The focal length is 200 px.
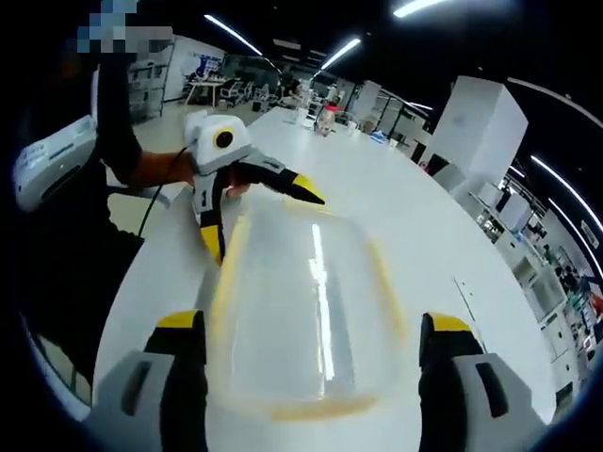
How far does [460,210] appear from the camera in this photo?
2.667 feet

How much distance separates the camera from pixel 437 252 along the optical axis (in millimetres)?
399

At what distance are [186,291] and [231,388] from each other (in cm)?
11.0

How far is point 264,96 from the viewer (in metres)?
4.700

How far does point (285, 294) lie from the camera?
0.708 feet

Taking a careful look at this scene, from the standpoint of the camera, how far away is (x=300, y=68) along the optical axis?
4787mm

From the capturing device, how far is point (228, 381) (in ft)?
0.404

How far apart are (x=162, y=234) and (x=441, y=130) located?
3.586 metres

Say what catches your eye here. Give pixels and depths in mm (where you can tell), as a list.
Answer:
- clear plastic storage box (310,310)
- long white table (414,217): 501 mm

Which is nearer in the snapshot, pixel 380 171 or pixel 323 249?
pixel 323 249

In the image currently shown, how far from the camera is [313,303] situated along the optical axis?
0.217m

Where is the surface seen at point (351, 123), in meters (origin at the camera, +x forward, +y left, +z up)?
(1.335, -0.298, 0.796)

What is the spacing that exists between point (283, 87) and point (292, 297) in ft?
19.813

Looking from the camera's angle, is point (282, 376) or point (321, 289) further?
point (321, 289)

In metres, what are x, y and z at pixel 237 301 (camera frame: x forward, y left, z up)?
(0.189, 0.078, -0.076)

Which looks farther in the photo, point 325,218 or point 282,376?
point 325,218

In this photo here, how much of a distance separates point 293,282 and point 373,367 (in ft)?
0.455

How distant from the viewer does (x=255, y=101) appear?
455.3 centimetres
